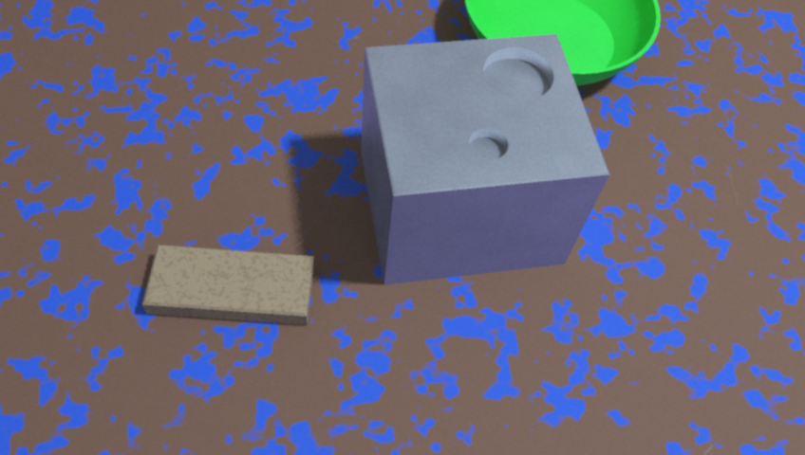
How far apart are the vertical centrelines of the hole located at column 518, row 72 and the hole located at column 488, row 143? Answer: approx. 3cm
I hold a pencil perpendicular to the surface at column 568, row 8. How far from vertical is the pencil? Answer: approx. 0 degrees
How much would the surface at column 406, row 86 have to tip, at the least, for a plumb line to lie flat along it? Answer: approx. 90 degrees
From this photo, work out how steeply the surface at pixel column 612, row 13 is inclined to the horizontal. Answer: approx. 50 degrees
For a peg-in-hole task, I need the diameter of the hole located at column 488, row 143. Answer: approx. 1cm
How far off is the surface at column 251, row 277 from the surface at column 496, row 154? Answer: approx. 9cm
